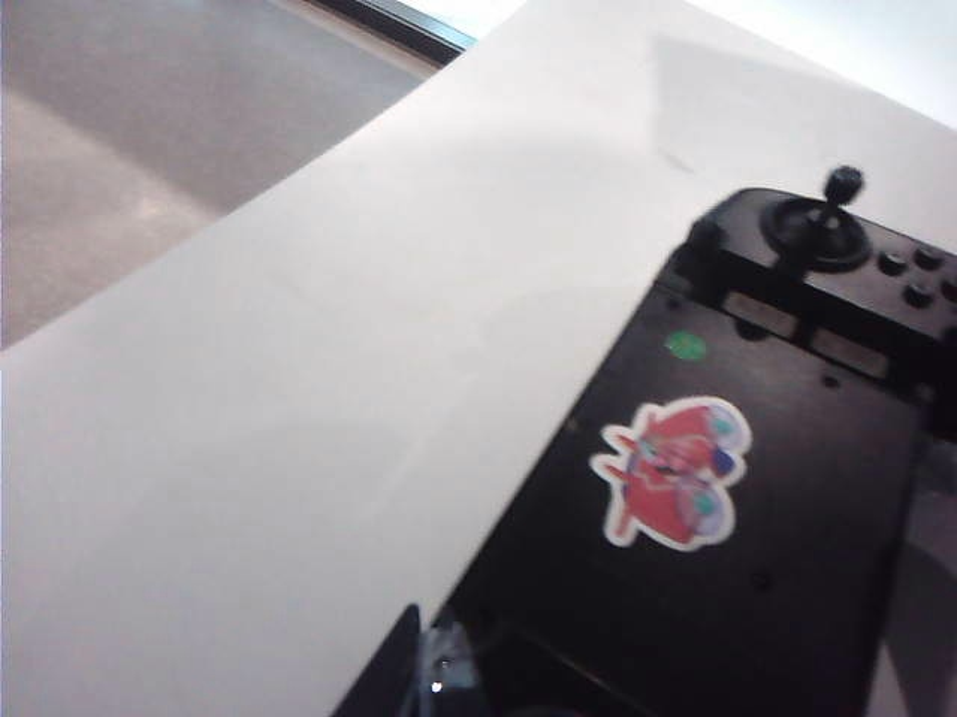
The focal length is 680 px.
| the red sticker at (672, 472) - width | 37 mm. |
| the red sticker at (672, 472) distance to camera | 163 mm. |
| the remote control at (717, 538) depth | 154 mm. |
